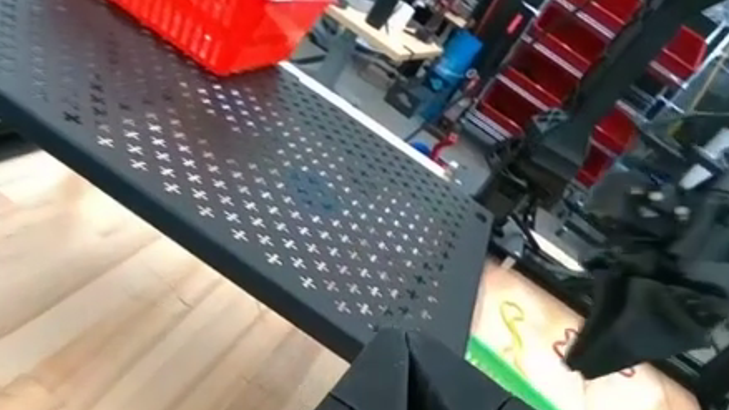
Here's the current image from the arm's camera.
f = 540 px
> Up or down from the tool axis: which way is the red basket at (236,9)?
up
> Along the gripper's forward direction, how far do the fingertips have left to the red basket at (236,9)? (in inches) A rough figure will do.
9
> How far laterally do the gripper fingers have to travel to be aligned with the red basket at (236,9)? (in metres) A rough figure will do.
left: 0.08
